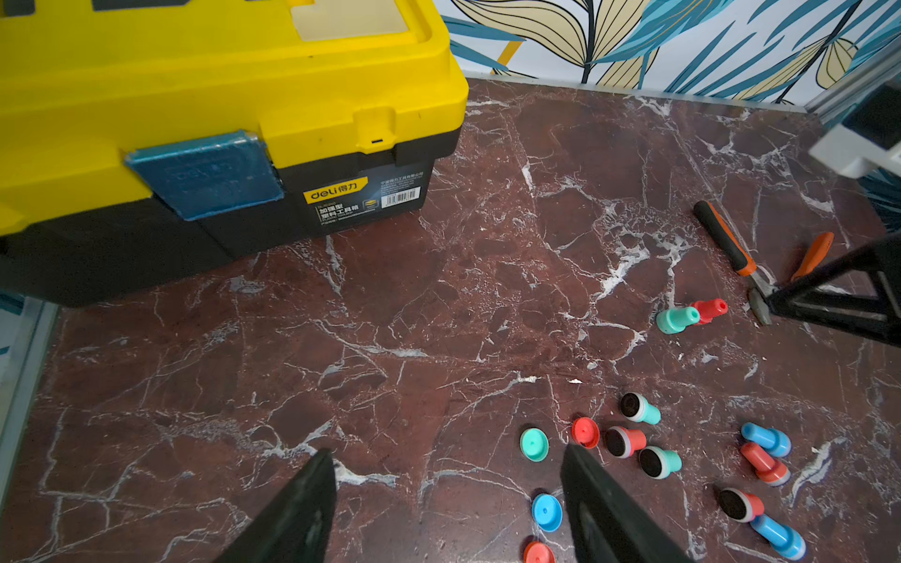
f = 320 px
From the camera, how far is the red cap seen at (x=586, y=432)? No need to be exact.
about 32 cm
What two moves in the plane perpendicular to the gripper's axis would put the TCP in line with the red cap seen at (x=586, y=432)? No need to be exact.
right 14 cm / down 18 cm
